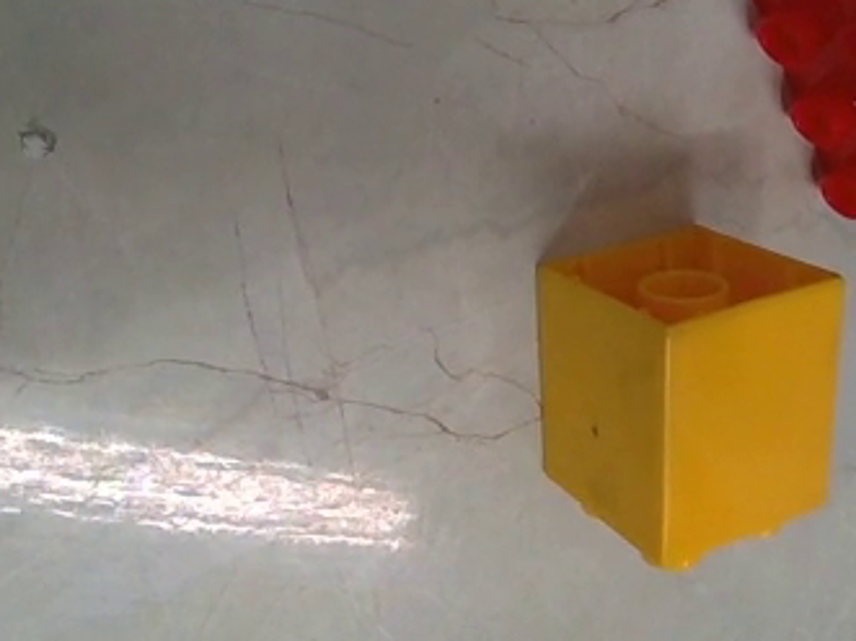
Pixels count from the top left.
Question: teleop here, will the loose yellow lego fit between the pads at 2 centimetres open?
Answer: No

